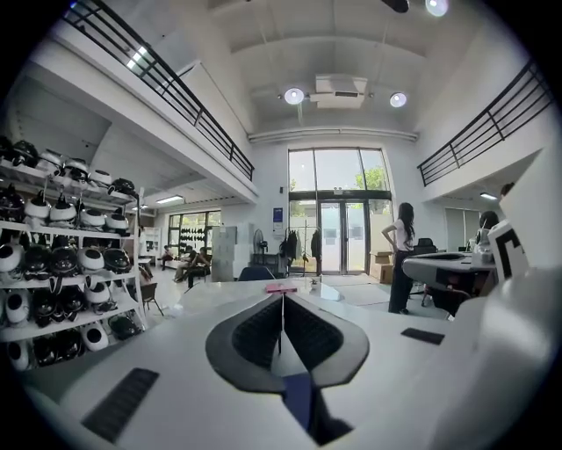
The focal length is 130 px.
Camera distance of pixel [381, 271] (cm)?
roughly 286.8 cm
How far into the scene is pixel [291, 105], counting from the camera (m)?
roughly 3.722 m
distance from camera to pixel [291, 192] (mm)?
roughly 4473 mm
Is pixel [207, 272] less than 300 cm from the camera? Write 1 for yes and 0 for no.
0
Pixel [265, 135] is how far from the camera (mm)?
roughly 4279 mm
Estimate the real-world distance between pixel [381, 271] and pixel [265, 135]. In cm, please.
roughly 568.3 cm
